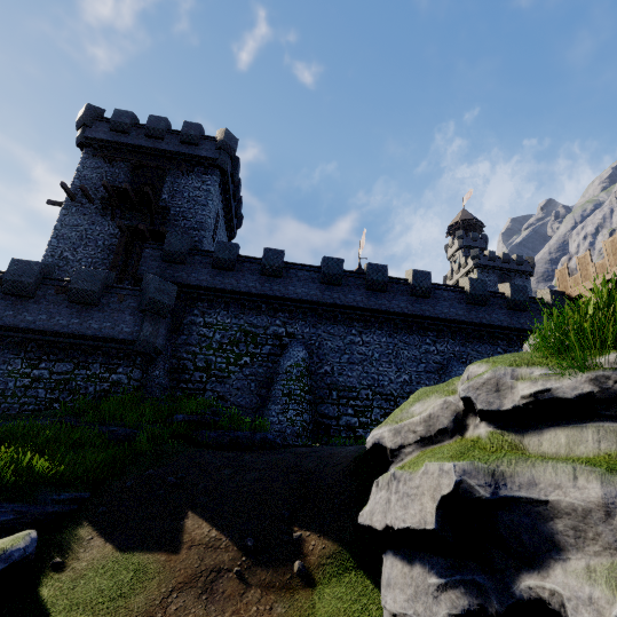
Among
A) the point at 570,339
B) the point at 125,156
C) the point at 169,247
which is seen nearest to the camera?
the point at 570,339

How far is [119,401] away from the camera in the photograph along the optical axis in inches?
658

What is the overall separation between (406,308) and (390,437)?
1788 cm

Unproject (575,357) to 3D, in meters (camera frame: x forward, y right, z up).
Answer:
(4.66, 3.48, -0.65)

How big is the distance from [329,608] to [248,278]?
60.3 ft

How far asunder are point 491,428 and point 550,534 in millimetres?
1705

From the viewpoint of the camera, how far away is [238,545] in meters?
8.73

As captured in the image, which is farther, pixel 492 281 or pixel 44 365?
pixel 492 281

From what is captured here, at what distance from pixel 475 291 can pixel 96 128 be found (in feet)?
97.9

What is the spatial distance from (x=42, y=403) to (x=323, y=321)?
15122mm

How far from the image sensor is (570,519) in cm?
375

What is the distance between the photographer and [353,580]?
7.83 meters

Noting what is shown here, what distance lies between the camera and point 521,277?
61744 mm

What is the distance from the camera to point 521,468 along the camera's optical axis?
427 centimetres

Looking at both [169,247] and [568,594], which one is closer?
[568,594]

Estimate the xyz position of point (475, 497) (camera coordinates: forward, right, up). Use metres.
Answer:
(4.34, 2.05, -2.32)

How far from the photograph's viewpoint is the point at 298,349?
21589mm

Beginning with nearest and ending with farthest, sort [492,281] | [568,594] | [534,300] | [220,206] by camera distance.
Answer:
[568,594] < [534,300] < [220,206] < [492,281]

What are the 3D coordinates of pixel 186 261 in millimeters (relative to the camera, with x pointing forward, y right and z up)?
(23127, -7578, 2864)

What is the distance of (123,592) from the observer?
7.08 meters

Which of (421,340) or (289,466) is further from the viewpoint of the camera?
(421,340)

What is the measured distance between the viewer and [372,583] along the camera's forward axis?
7716 mm

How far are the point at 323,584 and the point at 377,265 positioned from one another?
19116mm
